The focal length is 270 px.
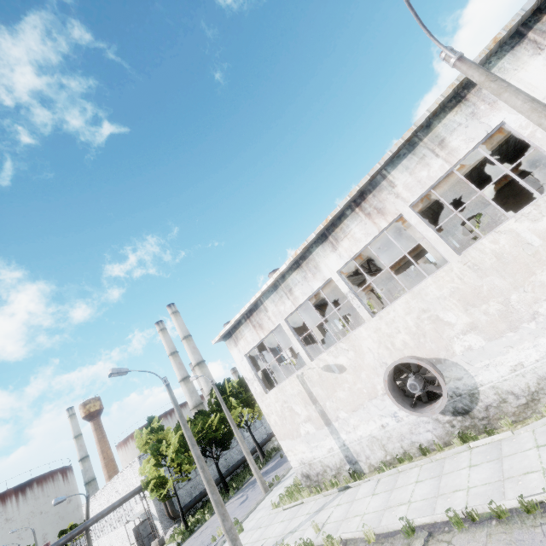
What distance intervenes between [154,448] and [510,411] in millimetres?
27250

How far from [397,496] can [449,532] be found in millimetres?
2962

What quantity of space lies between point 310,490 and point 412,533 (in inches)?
335

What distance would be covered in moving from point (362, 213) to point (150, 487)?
2756 centimetres

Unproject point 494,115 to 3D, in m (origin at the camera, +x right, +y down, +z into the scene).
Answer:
(7.37, -5.24, 9.09)

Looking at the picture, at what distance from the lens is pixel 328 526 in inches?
419

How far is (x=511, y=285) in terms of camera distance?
9.08 metres

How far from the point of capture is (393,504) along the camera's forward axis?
9.29 meters

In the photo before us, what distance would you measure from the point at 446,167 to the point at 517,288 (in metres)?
4.80

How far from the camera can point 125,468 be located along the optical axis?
31.8 meters

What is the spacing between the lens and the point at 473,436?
31.8ft

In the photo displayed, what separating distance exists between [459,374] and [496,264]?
420 centimetres

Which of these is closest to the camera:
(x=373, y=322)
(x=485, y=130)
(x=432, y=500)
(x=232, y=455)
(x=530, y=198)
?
(x=432, y=500)

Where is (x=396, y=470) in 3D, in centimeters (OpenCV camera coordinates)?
(501, 803, 1109)

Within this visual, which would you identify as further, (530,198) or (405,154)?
(530,198)

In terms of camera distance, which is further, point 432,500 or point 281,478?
point 281,478

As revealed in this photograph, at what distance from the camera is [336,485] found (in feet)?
43.8

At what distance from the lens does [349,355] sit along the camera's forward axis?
1276 cm

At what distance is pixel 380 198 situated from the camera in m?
11.5

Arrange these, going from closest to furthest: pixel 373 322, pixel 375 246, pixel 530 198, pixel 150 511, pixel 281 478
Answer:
1. pixel 373 322
2. pixel 375 246
3. pixel 281 478
4. pixel 530 198
5. pixel 150 511

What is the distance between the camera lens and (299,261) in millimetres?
14125

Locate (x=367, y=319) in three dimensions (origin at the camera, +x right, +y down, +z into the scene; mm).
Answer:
(4192, 2068, 12141)

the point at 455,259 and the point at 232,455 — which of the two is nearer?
the point at 455,259
